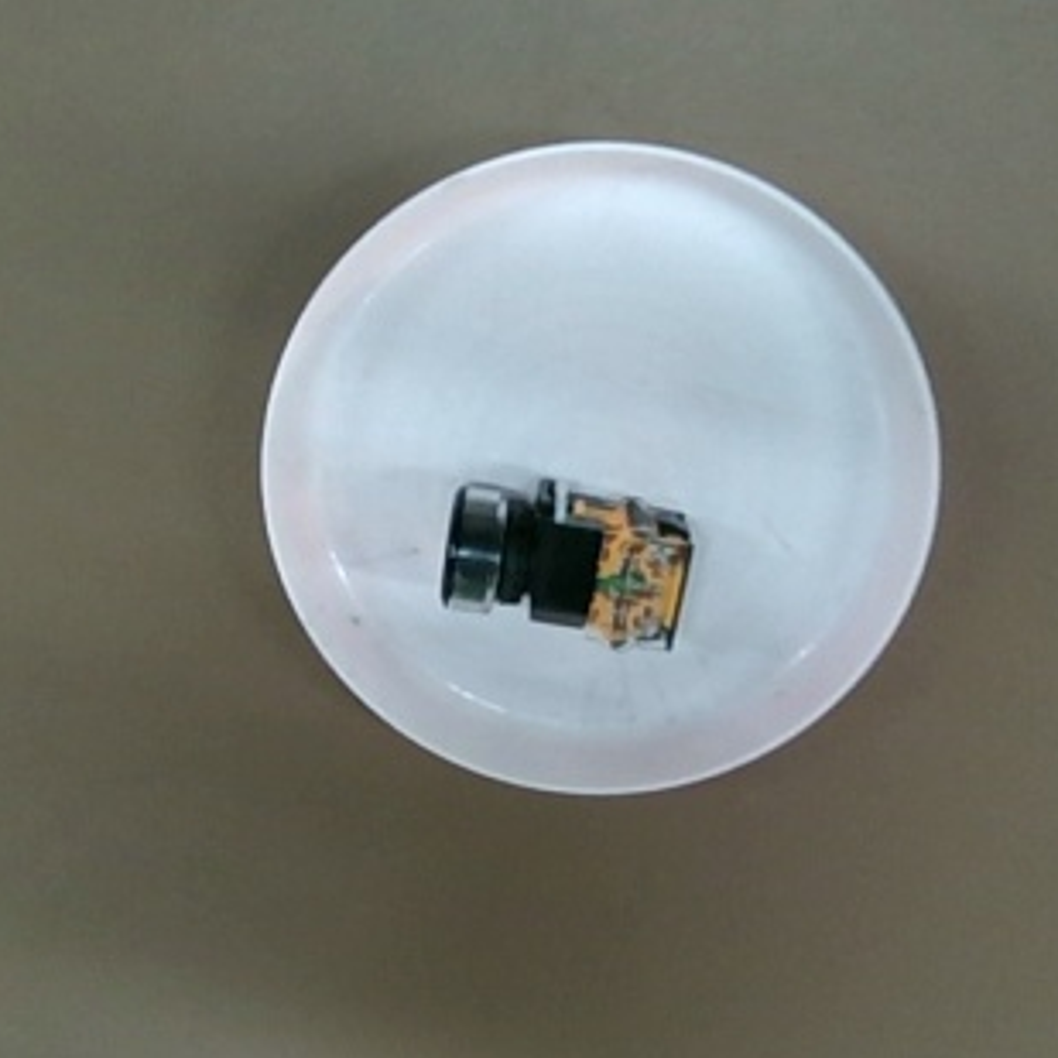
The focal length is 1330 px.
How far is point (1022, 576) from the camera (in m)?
0.385
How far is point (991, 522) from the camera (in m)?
0.379
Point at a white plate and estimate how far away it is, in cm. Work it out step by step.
Pixel: (614, 320)
Opposite edges: (265, 469), (936, 469)
Size in the image = 936 - 265 = 671 px
Real size ~ 18.4 cm
Distance from the camera = focal length * real size / size in the image = 1330 * 18.4 / 671 = 36.5 cm
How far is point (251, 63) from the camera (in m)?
0.341
